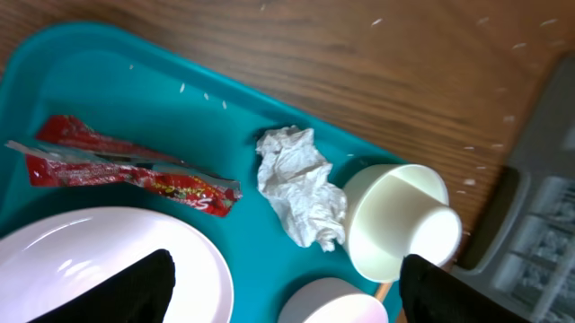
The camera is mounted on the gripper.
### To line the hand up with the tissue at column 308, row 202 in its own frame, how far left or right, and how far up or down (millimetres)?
17 mm to the right / 63 mm down

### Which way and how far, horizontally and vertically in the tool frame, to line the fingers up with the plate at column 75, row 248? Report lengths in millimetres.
153 mm to the left / 74 mm down

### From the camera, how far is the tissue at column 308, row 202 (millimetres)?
241 mm

